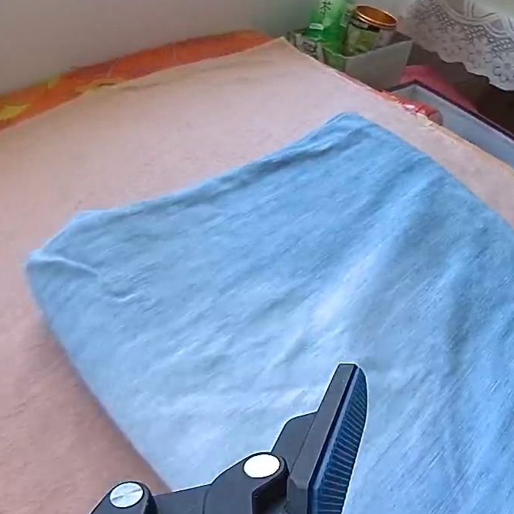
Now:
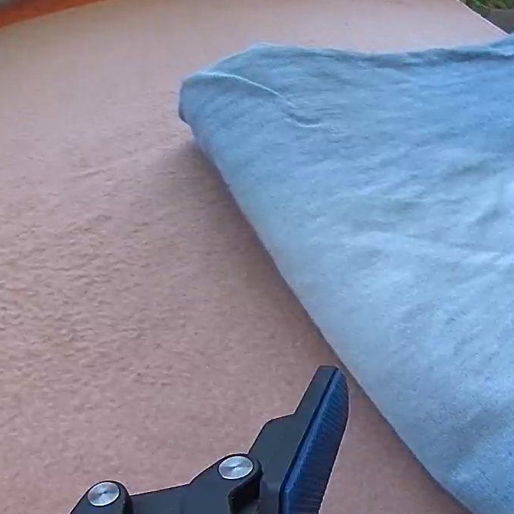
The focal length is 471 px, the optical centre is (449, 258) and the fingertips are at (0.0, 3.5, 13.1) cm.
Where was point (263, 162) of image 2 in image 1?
[92, 344]
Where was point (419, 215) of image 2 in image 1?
[228, 368]
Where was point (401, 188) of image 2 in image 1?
[210, 343]
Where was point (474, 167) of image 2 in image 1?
[281, 300]
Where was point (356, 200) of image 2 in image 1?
[169, 369]
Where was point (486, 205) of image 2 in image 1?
[292, 340]
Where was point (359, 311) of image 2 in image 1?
[184, 473]
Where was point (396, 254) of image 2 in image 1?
[208, 415]
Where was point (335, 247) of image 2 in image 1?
[157, 418]
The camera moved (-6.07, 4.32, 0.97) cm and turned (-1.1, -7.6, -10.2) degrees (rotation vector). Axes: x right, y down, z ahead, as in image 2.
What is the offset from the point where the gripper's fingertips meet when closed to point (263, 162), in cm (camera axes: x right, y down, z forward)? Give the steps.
Same point in image 1: (92, 344)
Lens distortion: too large to triangulate
Estimated depth ≈ 16.3 cm
Right of the camera ≈ -6.9 cm
Down from the camera ≈ -3.6 cm
From the fingertips = (right, down, depth) − fingertips = (-6.9, -3.6, 16.3) − (0.0, 3.5, 13.1) = (-6.9, -7.1, 3.2) cm
If I closed now, would that point be between the fingertips? no
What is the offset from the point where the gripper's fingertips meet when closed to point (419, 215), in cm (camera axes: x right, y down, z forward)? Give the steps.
Same point in image 1: (228, 368)
Lens distortion: too large to triangulate
Estimated depth ≈ 17.5 cm
Right of the camera = (x − centre x) × depth / focal length = (419 − 449) × 17.5 / 471 = -1.1 cm
Down from the camera = (y − centre y) × depth / focal length = (215 − 258) × 17.5 / 471 = -1.6 cm
From the fingertips = (right, down, depth) − fingertips = (-1.1, -1.6, 17.5) − (0.0, 3.5, 13.1) = (-1.1, -5.1, 4.4) cm
If I closed now, would that point be between the fingertips? no
